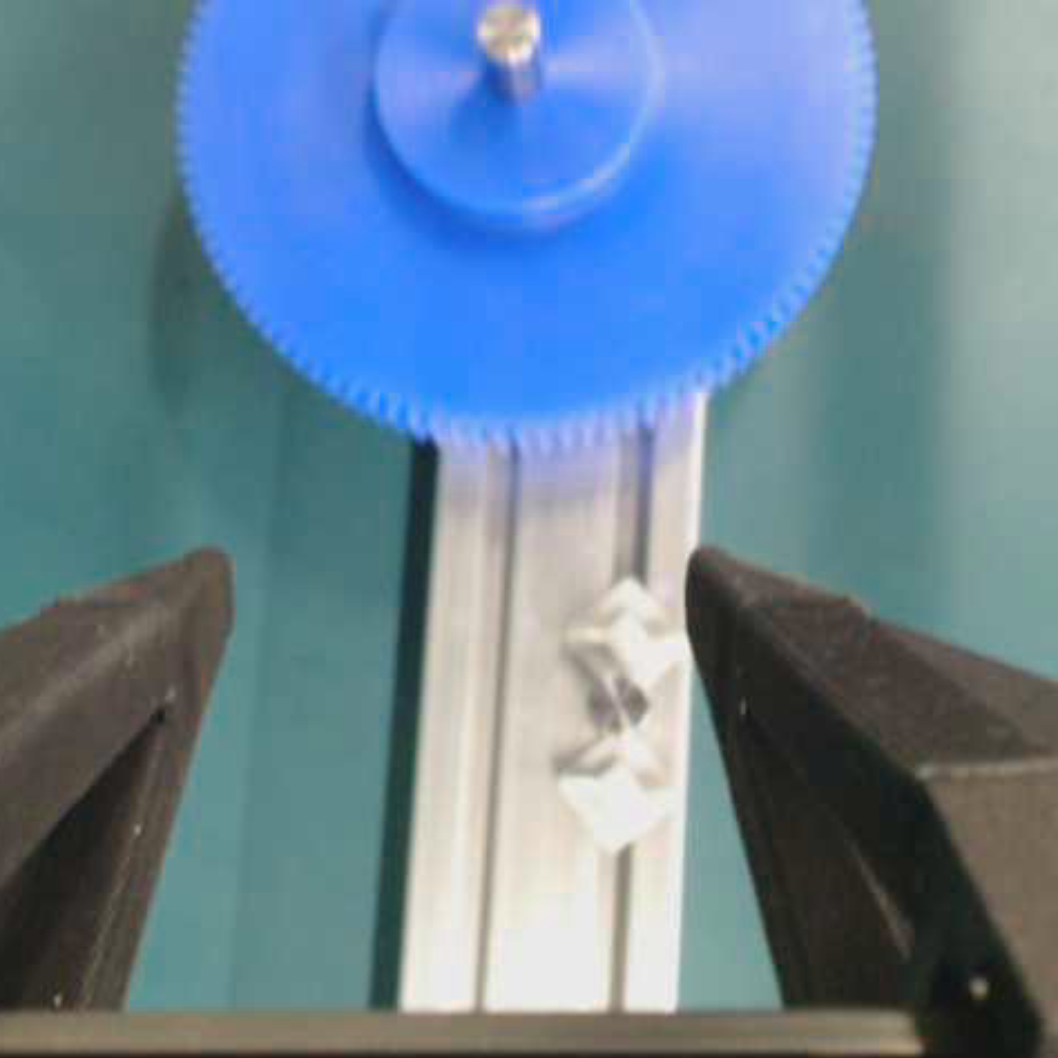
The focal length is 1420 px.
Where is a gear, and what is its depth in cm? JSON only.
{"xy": [550, 251], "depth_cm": 31.0}
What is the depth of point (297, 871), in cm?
34.0
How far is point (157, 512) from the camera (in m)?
0.358
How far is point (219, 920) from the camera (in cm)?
33.9
